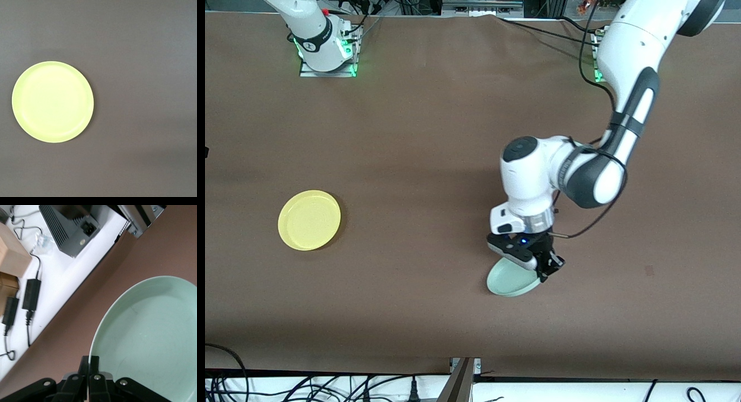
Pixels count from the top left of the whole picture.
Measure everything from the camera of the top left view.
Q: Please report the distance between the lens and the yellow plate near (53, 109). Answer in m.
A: 0.531 meters
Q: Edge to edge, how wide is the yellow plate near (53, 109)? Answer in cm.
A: 18.4 centimeters
